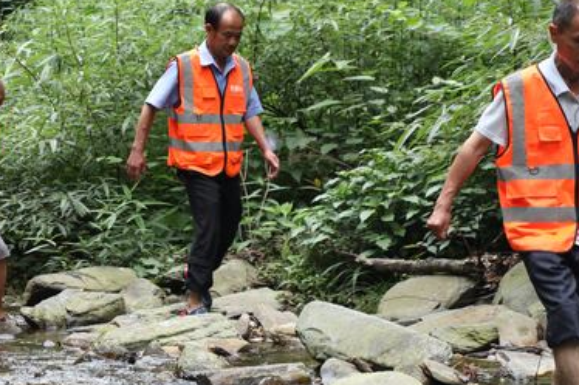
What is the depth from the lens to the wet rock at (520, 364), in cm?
543.4
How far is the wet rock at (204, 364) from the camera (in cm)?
577.1
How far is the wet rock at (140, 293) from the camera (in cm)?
818.8
